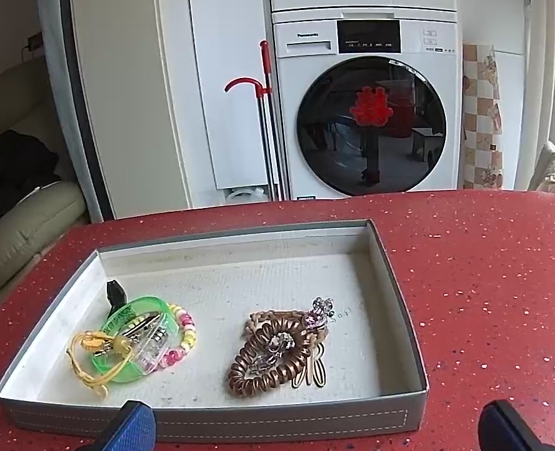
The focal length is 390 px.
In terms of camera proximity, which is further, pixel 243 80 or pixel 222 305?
pixel 243 80

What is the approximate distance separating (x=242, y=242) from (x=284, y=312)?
11.0 cm

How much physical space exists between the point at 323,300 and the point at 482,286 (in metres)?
0.147

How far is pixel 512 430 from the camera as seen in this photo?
0.240ft

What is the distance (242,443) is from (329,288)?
0.517 feet

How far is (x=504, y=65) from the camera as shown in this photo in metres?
1.198

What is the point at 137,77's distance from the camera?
3.096 ft

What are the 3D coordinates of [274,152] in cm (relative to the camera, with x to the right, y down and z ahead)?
(-1.0, -21.1, 109.8)

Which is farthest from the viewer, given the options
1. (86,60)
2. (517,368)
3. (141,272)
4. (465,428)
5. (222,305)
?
(86,60)

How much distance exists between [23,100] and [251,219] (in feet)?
4.587

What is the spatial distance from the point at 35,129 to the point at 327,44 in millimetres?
1110

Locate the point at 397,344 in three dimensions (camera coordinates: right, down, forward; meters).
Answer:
(0.081, 0.079, 0.242)

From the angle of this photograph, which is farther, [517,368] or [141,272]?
[141,272]

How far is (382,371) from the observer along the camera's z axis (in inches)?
8.99

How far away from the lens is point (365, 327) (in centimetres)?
27.0

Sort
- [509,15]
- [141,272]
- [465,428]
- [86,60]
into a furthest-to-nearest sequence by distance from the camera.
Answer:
[509,15]
[86,60]
[141,272]
[465,428]

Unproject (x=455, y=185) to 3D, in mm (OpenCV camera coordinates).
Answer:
(641, -167, 1298)

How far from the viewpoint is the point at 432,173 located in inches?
50.00

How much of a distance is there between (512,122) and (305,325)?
4.723 feet

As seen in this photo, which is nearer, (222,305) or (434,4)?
(222,305)

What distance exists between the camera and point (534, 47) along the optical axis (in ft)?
3.012

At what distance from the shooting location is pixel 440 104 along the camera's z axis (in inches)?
45.77

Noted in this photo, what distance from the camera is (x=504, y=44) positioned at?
3.824 ft
